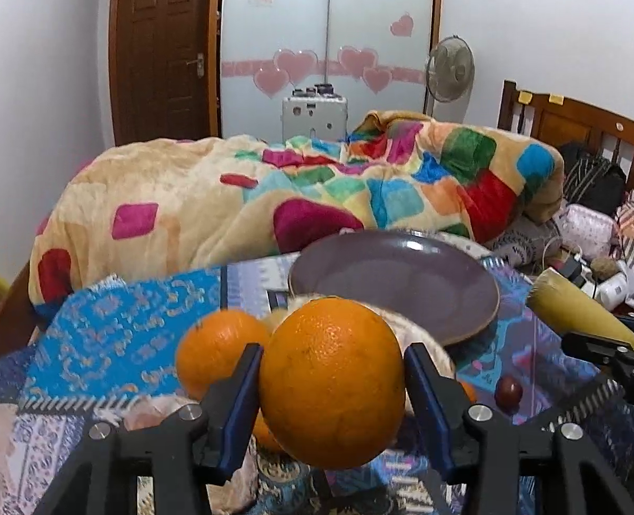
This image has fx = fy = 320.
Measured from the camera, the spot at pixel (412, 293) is 290 millimeters away.
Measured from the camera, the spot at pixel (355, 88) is 1941 millimeters away.
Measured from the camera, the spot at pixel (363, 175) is 689 millimeters away.
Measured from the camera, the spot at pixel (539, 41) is 1046 millimeters away.
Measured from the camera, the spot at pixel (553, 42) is 968 millimeters away.
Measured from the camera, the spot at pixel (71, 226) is 515 millimeters away.
